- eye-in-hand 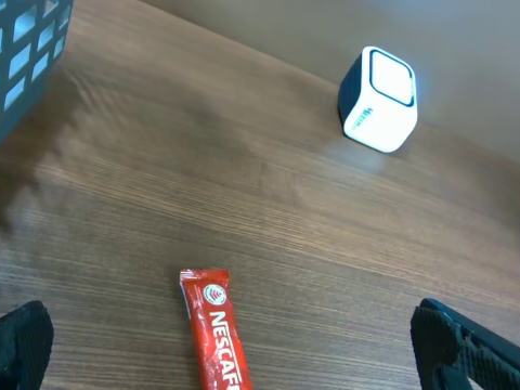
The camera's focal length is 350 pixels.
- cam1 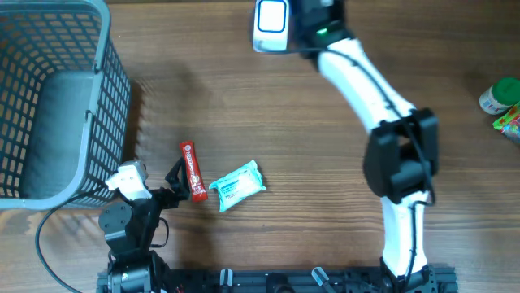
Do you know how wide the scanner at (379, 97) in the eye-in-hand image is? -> about 12.2 centimeters
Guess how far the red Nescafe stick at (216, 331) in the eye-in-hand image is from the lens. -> about 20.2 centimeters
